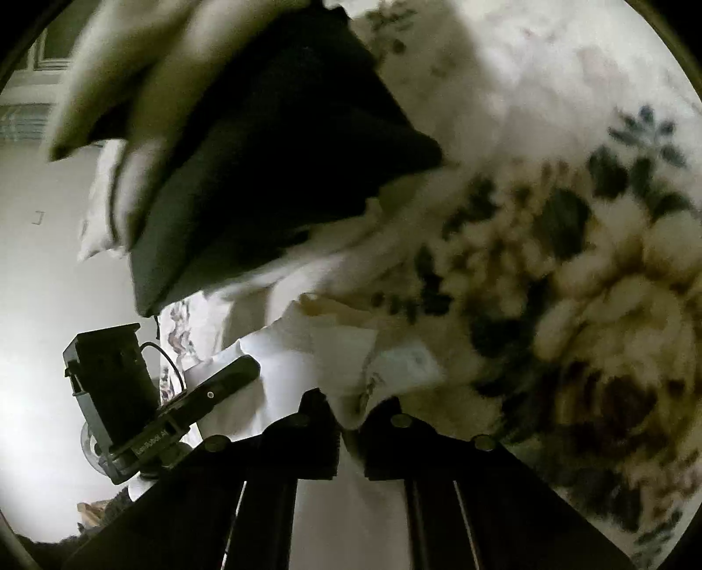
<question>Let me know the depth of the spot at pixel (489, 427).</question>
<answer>7.9cm.</answer>
